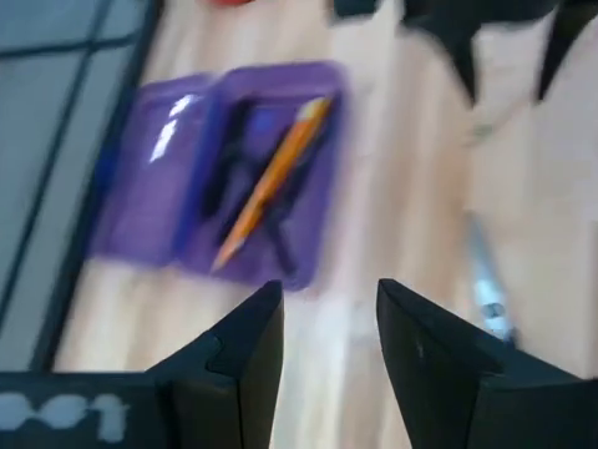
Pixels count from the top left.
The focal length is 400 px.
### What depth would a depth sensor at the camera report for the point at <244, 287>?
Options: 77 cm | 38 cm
38 cm

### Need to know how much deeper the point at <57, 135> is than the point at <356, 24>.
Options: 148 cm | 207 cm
148 cm

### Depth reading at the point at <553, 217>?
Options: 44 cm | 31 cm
31 cm

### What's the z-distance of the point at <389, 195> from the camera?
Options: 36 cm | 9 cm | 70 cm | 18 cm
36 cm

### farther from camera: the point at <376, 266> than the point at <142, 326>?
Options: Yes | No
No

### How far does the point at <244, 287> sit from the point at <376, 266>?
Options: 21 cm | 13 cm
13 cm

